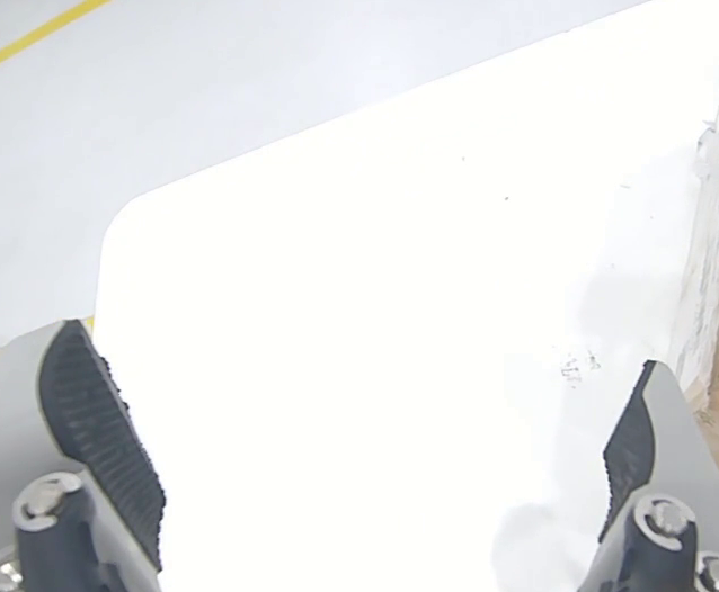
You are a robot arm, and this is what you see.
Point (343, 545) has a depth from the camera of 34.5 cm.
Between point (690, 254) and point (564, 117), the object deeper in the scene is point (564, 117).
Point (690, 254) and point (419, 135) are 23.1 cm apart.
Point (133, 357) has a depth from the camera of 48.2 cm.
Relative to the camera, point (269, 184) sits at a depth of 50.6 cm.
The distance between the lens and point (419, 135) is 46.5 cm.
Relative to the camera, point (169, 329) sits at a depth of 48.0 cm.
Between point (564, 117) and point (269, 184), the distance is 25.7 cm.
